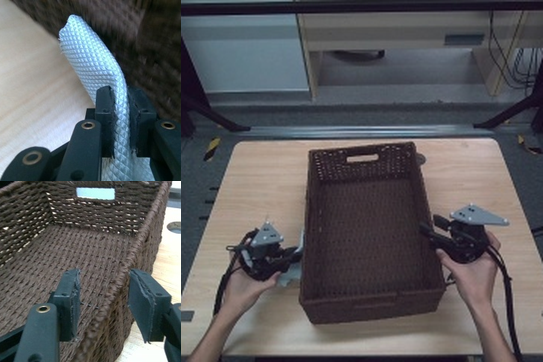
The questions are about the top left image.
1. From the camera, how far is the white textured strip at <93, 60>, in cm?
about 10.7 centimetres
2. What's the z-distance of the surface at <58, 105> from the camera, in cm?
about 15.2 centimetres
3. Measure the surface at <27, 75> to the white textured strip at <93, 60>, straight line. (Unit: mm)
about 89 millimetres
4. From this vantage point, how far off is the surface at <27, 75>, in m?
about 0.168 metres
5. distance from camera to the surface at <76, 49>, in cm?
about 11.2 centimetres
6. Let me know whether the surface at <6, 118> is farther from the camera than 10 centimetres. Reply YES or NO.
YES
